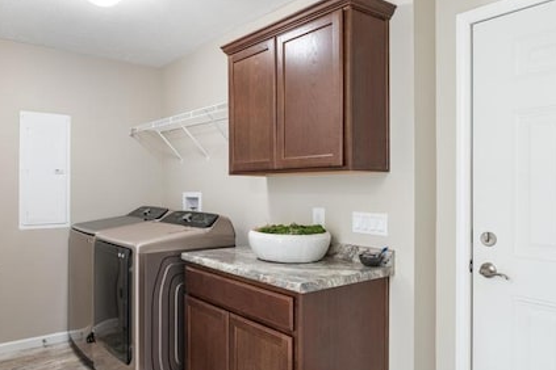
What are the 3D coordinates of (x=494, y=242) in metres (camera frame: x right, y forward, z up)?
(0.96, 2.06, -0.26)

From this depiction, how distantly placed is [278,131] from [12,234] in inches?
91.5

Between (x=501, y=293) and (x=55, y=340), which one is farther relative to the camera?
(x=55, y=340)

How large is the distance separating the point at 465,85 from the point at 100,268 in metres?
2.36

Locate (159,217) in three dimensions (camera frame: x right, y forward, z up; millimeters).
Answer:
(-950, 3307, -257)

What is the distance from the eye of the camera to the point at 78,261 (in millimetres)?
3132

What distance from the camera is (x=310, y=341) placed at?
181cm

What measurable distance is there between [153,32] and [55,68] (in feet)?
3.18

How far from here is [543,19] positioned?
1.92 meters

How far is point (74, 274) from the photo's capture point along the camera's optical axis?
321 cm

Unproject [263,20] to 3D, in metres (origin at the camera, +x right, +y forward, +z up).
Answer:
(-0.11, 2.89, 1.11)

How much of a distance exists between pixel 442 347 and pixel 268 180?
4.40 ft

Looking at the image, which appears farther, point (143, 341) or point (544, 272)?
point (143, 341)

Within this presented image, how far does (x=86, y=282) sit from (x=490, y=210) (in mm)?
2592

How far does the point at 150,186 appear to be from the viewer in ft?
12.8

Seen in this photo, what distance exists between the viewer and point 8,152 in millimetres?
3101

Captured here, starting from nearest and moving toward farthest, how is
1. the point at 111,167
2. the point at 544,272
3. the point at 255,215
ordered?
the point at 544,272 < the point at 255,215 < the point at 111,167

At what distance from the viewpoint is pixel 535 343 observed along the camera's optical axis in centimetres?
194

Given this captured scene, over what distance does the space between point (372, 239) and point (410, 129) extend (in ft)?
1.88

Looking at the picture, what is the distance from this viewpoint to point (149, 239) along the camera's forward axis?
2.44 meters

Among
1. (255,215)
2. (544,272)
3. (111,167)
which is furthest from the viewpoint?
(111,167)

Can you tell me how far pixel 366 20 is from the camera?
2.05 meters
